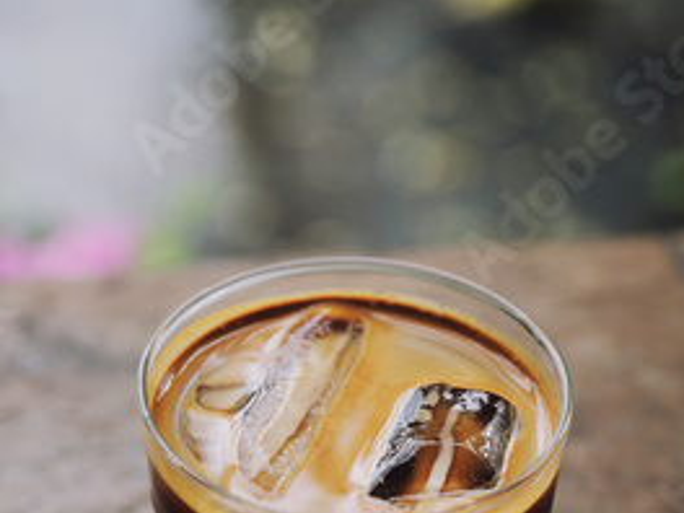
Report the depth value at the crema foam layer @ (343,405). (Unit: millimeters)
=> About 445 mm
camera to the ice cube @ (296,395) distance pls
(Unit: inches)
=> About 17.5 in
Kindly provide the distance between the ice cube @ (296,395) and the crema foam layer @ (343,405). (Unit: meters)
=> About 0.010 m
